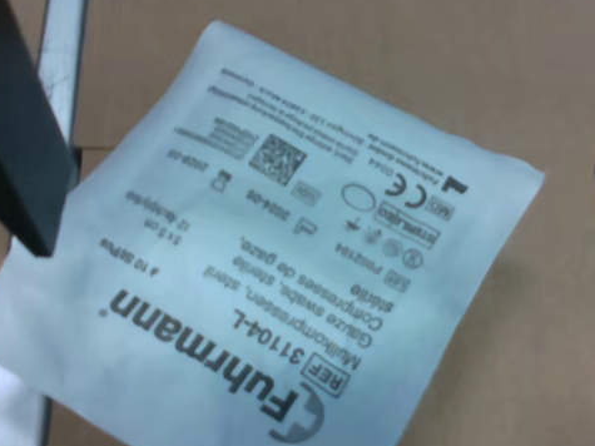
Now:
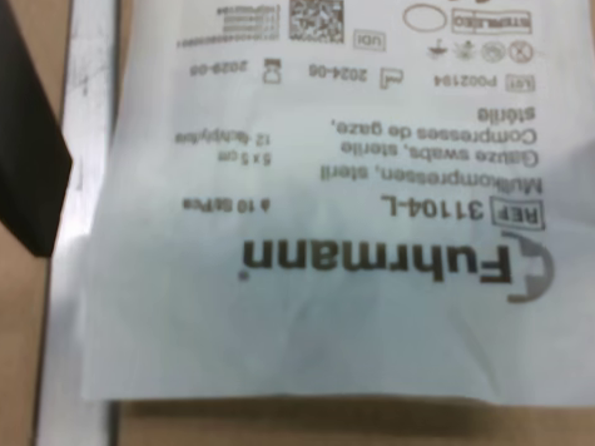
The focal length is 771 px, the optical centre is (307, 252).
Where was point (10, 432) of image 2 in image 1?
out of view
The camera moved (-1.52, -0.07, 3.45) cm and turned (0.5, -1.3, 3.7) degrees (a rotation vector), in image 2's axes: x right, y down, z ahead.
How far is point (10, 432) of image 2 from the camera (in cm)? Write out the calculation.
In image 1: out of view, so can't triangulate
Depth by eye: about 11.3 cm
